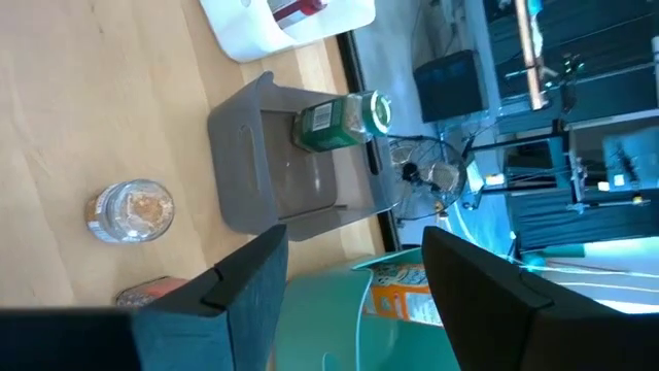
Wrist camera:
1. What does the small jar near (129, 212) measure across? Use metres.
0.037 metres
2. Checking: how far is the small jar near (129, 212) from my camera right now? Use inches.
7.9 inches
